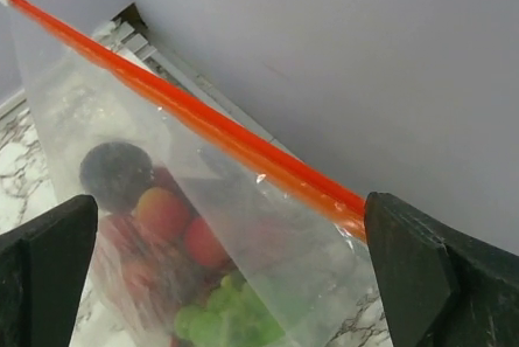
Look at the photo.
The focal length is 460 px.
Q: What's the forward offset of the bag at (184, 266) from the fingertips along the tool axis?
A: About 4.3cm.
Q: How far from the tips of my gripper is the orange strip?
A: About 2.8cm.
Q: Relative to my fingertips, how far to the side is the bag?
A: Left 3.3cm.
